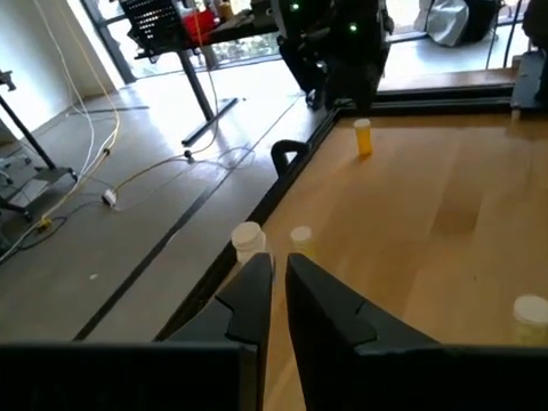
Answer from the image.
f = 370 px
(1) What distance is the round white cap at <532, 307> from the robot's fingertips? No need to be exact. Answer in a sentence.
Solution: The gap from the gripper tips to the round white cap at <532, 307> is around 31 cm.
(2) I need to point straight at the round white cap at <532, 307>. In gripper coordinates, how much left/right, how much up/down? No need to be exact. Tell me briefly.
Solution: You'd move 23 cm right and 13 cm down.
